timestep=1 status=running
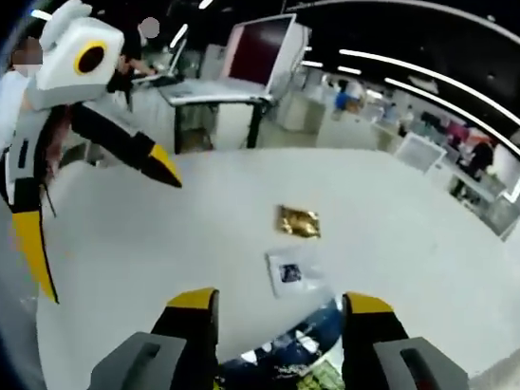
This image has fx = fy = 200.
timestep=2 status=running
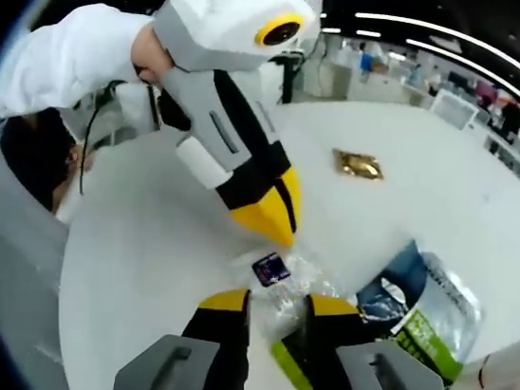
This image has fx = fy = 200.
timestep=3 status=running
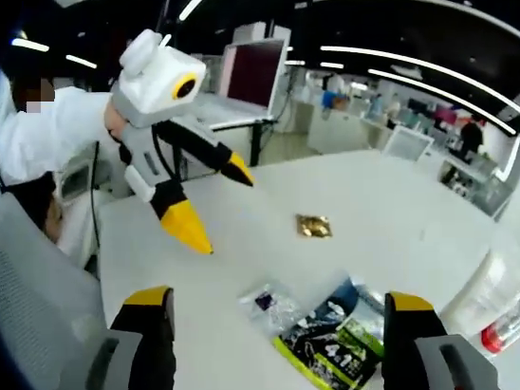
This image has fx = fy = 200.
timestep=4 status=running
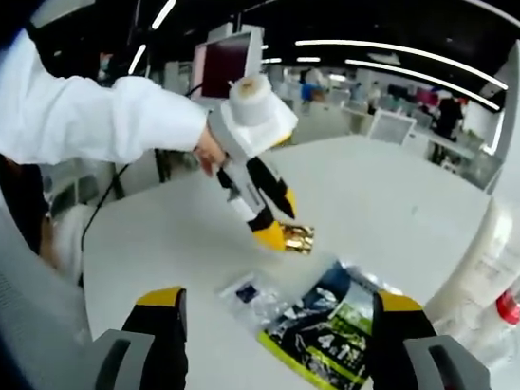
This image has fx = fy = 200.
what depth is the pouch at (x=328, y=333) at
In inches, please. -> roughly 6.3 inches
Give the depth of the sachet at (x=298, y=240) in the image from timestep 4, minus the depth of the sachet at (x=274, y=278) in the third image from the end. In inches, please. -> 5.3 inches
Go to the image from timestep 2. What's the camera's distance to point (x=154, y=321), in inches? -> roughly 4.0 inches
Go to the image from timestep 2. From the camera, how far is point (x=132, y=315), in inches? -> roughly 4.1 inches
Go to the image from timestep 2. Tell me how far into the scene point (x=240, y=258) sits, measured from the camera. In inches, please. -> roughly 5.6 inches
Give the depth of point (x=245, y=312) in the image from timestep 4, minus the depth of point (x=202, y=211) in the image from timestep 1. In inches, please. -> -3.2 inches
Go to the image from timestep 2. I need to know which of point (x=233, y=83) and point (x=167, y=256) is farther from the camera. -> point (x=167, y=256)
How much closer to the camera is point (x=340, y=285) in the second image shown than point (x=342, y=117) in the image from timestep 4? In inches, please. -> 84.2 inches
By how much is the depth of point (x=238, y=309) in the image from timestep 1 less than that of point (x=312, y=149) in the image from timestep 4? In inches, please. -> 19.3 inches
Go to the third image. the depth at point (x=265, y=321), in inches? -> roughly 8.0 inches
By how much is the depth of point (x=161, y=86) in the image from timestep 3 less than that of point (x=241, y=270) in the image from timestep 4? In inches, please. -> 4.4 inches
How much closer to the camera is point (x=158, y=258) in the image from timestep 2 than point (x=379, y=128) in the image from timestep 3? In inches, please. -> 80.2 inches
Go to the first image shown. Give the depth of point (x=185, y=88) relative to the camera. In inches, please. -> roughly 18.8 inches
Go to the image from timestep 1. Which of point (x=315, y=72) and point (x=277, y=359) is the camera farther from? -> point (x=315, y=72)
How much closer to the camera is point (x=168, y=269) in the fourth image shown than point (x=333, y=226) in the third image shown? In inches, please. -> 5.1 inches
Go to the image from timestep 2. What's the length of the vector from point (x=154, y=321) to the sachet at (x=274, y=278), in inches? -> roughly 3.6 inches
